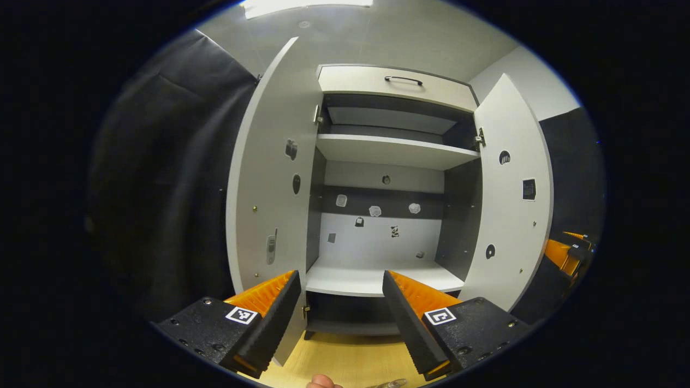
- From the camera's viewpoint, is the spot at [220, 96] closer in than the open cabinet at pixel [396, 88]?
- No.
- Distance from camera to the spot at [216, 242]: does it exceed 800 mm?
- No.
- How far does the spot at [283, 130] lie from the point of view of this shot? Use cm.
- It's about 22.7 cm away.
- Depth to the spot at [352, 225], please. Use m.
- Estimated at 0.641 m.
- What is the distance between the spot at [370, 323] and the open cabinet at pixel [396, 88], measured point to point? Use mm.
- Close to 781 mm.
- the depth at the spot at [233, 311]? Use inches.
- About 2.3 in from the camera.
